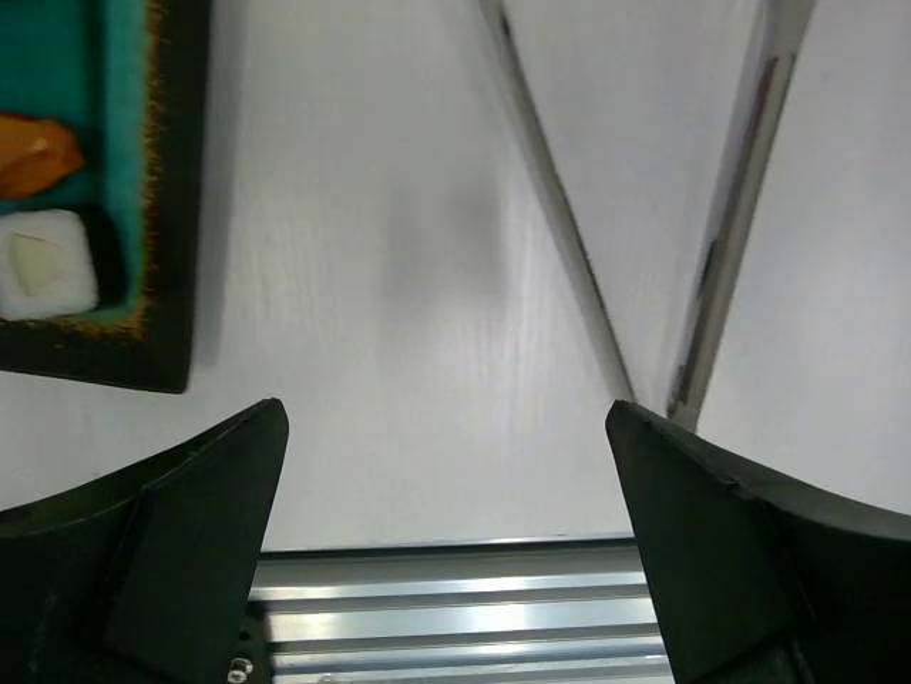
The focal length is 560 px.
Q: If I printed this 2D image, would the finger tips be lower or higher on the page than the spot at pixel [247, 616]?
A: higher
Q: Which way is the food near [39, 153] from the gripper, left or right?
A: left
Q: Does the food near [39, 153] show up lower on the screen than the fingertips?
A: no
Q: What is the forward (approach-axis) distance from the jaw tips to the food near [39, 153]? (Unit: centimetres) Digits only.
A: 10.7
